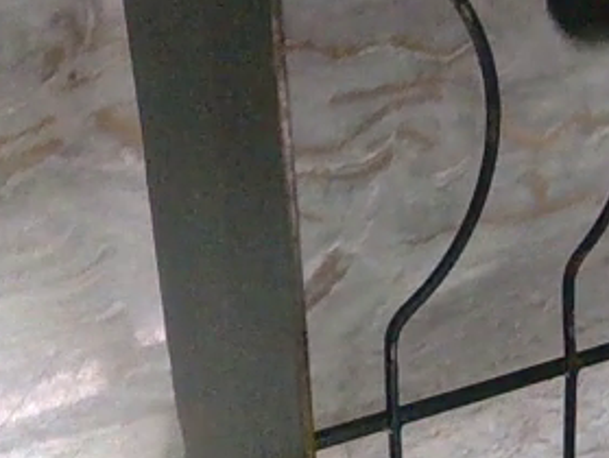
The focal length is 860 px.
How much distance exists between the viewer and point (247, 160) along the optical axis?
8.4cm

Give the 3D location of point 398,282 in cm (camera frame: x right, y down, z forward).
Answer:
(1.8, 1.0, 16.4)

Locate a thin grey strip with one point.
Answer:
(210, 88)

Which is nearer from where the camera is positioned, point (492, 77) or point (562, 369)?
point (492, 77)

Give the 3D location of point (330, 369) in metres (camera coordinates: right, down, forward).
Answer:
(0.005, 0.027, 0.164)

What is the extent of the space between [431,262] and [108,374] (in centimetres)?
6.4

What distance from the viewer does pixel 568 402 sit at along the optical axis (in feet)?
0.631

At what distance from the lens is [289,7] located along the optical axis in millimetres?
139

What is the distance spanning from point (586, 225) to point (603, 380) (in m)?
0.040

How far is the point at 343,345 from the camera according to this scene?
16.3 centimetres

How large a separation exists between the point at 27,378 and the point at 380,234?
6.7 cm

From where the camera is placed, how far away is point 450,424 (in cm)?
18.0

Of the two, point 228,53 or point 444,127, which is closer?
point 228,53

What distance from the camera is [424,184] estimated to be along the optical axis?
0.160 meters

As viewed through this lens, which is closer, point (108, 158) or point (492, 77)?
point (108, 158)

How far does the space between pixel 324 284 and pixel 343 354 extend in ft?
0.051

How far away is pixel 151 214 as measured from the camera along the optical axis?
0.423 ft

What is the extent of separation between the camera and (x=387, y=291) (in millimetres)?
163
